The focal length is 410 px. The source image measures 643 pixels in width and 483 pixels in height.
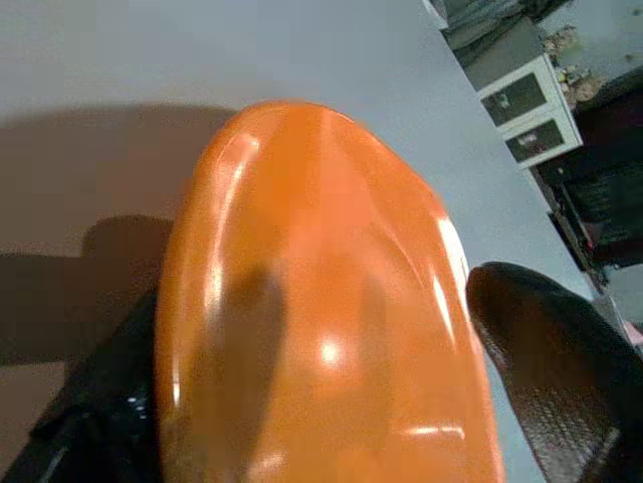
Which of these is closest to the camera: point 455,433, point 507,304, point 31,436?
point 31,436

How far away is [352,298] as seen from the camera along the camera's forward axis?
0.144 meters

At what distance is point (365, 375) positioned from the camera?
139mm

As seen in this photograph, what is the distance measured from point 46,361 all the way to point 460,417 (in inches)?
6.70

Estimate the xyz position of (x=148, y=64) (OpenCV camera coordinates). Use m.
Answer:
(-0.049, -0.049, 0.114)

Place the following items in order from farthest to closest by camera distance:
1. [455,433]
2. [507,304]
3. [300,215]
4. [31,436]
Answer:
[455,433] > [300,215] > [507,304] > [31,436]

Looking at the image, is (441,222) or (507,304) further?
(441,222)

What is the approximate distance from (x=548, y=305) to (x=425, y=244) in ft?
0.428

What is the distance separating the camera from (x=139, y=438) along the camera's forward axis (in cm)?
6.0

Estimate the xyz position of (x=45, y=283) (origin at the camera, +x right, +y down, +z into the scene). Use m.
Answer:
(-0.053, 0.008, 0.078)

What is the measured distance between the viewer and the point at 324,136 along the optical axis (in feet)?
0.513

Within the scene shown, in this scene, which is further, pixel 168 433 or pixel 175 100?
pixel 175 100

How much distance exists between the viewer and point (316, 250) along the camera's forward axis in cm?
13.3

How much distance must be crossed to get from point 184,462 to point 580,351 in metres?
0.066

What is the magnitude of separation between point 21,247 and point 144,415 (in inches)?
1.69

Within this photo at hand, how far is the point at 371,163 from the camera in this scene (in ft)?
0.593

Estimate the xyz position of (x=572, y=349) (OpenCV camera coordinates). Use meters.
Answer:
(0.041, 0.018, 0.068)

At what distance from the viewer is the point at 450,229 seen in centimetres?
23.6

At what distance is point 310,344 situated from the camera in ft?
0.391

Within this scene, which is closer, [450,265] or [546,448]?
[546,448]

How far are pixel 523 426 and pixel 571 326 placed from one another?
2.2 centimetres

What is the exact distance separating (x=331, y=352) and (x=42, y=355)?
0.077 m

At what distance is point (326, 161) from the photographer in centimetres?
15.4
